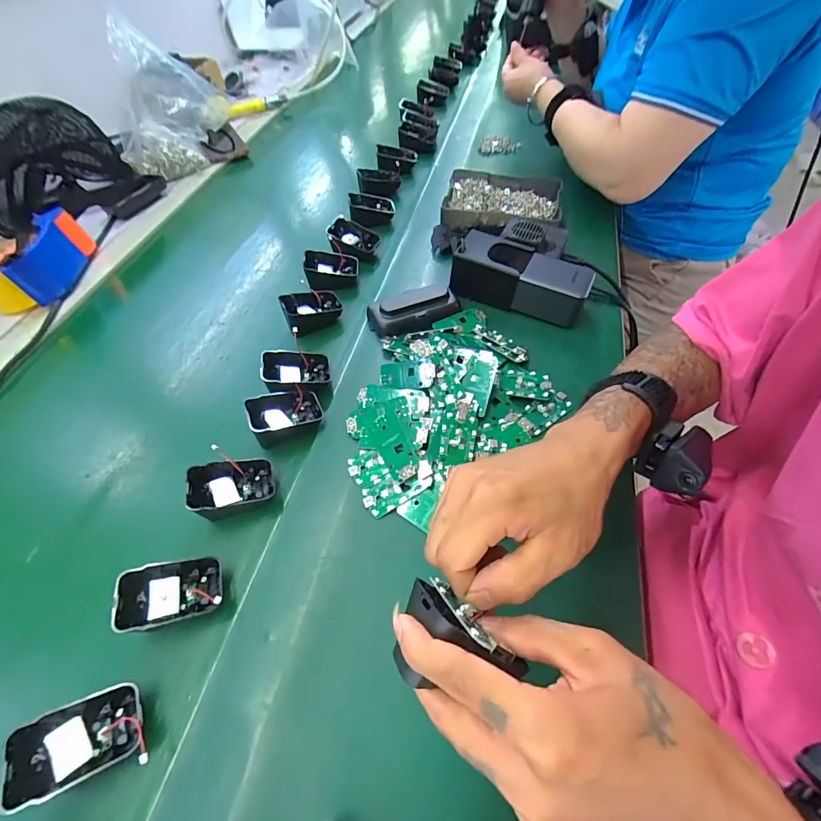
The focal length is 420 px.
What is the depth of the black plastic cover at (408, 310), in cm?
49.3
